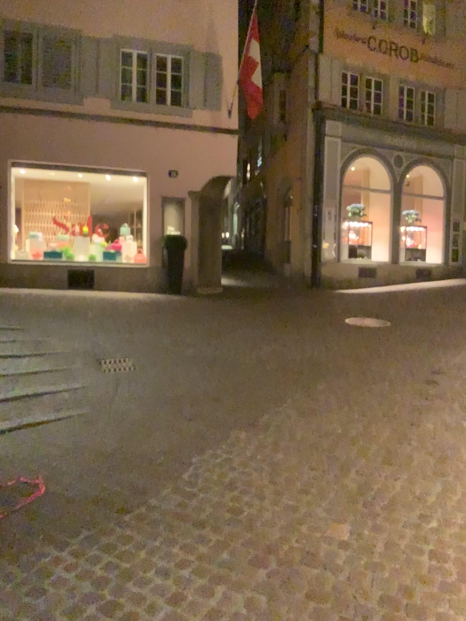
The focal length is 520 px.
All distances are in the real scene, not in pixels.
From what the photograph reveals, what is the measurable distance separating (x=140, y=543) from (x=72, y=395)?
7.72 ft

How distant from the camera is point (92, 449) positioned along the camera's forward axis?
146 inches

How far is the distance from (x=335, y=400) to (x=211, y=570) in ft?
8.36

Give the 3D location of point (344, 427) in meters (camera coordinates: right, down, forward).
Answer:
(0.89, 0.98, 4.14)

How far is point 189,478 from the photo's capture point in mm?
3320

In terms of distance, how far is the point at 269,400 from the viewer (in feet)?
15.6

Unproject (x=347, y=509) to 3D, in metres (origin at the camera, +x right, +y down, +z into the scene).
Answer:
(0.65, 1.16, 2.93)

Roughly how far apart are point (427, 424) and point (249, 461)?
154 cm

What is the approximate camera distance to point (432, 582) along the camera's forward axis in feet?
7.60

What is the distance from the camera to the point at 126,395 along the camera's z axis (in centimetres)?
478

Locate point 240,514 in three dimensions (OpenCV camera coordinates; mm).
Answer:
(46, 1172, 2900)

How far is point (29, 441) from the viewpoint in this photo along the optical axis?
12.4 ft

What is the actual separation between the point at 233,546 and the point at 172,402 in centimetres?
213

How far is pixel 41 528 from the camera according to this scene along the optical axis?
2.76 metres

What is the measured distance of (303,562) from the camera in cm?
247

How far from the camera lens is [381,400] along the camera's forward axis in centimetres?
470

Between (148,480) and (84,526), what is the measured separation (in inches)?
22.3
